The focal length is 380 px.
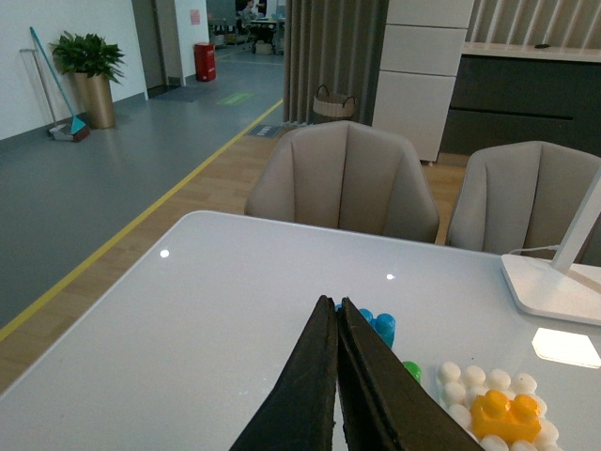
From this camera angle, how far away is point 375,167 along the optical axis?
90.1cm

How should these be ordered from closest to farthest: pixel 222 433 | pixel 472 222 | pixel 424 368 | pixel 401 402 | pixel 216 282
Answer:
pixel 401 402 < pixel 222 433 < pixel 424 368 < pixel 216 282 < pixel 472 222

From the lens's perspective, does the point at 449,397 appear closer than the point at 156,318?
Yes

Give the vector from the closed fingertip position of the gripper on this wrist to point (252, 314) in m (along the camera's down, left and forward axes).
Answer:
(0.118, 0.087, 0.521)

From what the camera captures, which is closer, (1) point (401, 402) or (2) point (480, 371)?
(1) point (401, 402)

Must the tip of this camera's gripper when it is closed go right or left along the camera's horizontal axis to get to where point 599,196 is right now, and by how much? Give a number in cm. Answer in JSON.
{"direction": "right", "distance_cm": 49.9}

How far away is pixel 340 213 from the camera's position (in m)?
0.97

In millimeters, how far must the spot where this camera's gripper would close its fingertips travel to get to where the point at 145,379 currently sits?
492

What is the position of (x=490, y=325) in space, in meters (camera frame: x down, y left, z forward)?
(0.159, -0.319, 0.620)

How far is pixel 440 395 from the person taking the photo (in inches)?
19.25

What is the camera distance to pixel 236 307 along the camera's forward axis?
2.083ft

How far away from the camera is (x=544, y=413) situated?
456mm

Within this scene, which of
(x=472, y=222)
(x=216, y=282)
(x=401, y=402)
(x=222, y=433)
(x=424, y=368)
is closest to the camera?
(x=401, y=402)

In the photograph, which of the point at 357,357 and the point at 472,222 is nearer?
the point at 357,357

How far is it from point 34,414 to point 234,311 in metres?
0.29

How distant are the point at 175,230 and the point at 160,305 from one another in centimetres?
25.3

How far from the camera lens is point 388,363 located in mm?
74

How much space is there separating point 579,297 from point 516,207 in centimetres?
28.1

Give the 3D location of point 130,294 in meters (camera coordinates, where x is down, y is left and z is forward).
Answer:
(0.112, 0.294, 0.653)

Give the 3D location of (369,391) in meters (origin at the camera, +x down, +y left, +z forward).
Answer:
(0.029, -0.013, 0.068)

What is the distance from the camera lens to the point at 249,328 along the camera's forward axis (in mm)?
594

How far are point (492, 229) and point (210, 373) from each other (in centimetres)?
72.0

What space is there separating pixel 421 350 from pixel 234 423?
28.8 centimetres

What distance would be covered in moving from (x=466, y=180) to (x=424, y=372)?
53.2cm

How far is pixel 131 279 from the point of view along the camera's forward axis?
0.69 m

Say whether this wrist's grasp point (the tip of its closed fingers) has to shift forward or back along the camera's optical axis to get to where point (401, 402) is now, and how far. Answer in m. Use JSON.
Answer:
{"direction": "back", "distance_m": 0.038}

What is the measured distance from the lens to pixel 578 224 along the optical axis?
0.67 m
